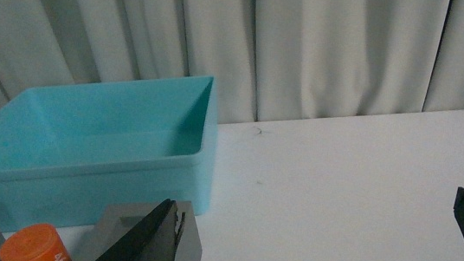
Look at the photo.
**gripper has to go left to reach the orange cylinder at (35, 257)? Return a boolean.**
true

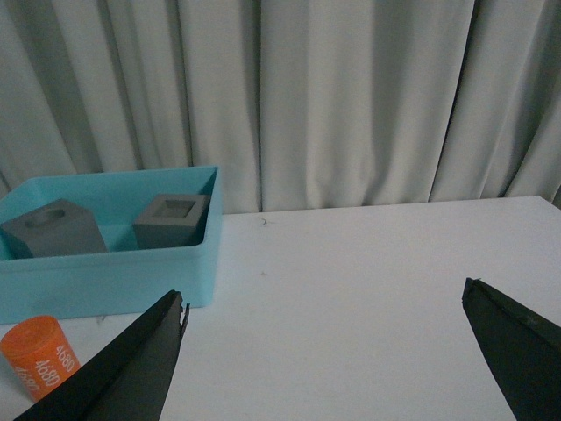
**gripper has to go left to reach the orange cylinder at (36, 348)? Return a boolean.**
true

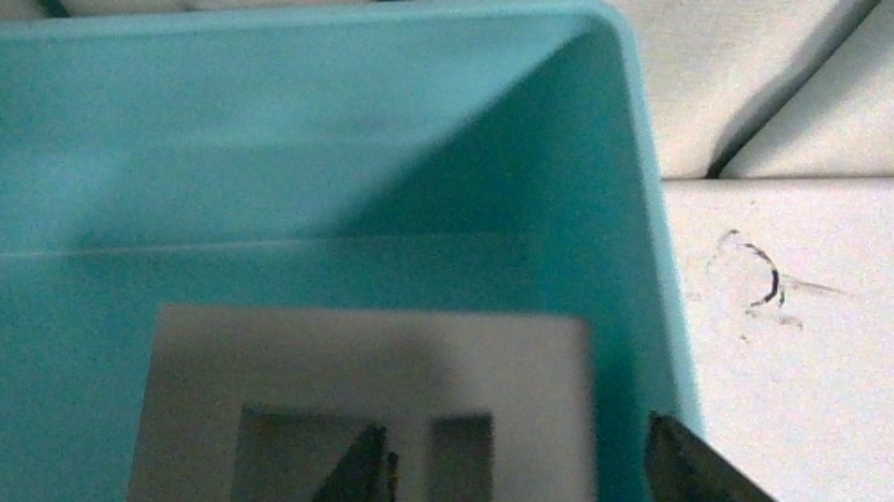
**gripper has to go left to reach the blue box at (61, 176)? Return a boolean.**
true

